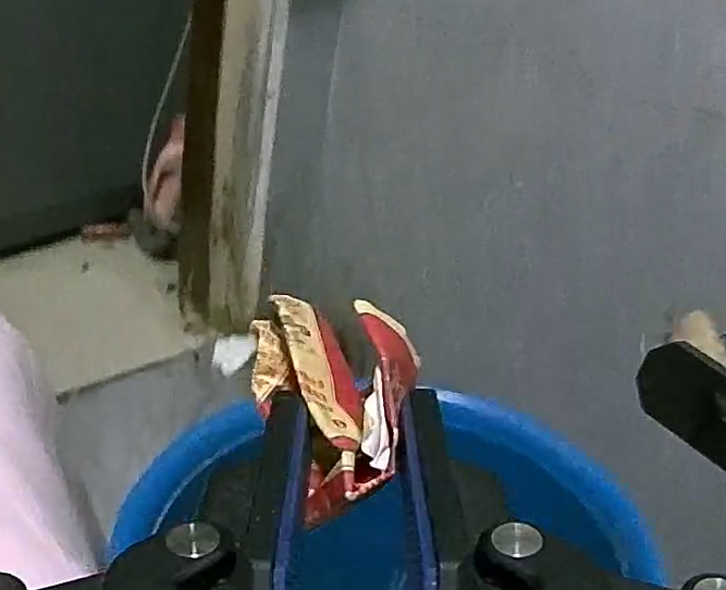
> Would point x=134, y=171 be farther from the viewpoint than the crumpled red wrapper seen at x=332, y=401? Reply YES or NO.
YES
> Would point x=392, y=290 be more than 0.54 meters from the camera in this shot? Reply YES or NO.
YES
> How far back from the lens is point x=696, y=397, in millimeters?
It's roughly 129 millimeters from the lens.
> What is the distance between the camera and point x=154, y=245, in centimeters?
Roughly 119.2 centimeters from the viewpoint.
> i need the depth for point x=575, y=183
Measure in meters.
Approximately 0.655 meters.
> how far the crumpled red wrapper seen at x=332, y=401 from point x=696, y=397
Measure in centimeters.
7.7 centimeters or so.
